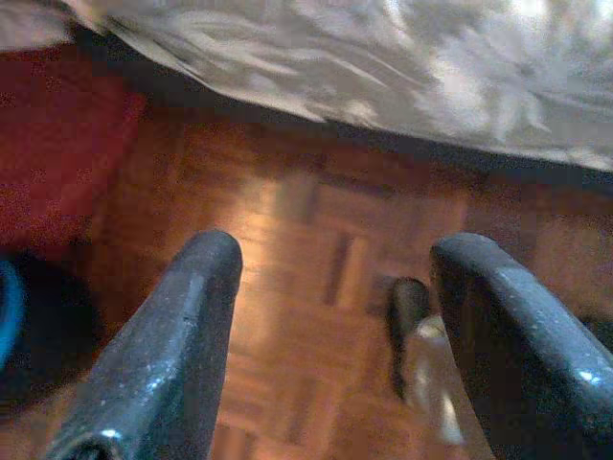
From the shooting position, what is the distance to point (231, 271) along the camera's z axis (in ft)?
0.299

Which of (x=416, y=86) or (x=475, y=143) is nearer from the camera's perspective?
(x=416, y=86)

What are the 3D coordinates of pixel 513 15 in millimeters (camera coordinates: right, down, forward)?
(158, -162, 287)

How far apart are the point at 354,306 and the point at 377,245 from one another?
0.110 meters

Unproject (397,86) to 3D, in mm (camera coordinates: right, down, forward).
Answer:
(93, -145, 387)

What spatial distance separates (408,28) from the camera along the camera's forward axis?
0.314 metres

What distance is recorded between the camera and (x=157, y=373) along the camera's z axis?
2.17 inches

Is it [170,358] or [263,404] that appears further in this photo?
[263,404]

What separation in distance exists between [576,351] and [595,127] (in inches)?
16.69

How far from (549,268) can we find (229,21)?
0.623 meters

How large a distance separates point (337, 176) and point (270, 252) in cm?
17.5

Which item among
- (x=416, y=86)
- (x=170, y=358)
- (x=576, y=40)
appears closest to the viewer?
(x=170, y=358)

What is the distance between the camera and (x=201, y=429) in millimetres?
68

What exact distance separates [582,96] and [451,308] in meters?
0.358

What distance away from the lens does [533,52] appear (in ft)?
1.021

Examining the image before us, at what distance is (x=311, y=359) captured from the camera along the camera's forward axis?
657mm

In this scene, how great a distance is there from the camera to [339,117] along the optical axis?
474 mm

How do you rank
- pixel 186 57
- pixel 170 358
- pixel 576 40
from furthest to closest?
pixel 186 57 > pixel 576 40 > pixel 170 358

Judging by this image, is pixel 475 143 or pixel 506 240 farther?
pixel 506 240

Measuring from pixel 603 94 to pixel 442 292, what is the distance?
13.99 inches

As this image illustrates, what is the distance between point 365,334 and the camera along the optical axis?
2.147 ft

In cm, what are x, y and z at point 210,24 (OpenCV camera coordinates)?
(-9.2, -20.1, 37.6)

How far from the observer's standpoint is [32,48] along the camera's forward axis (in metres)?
0.460
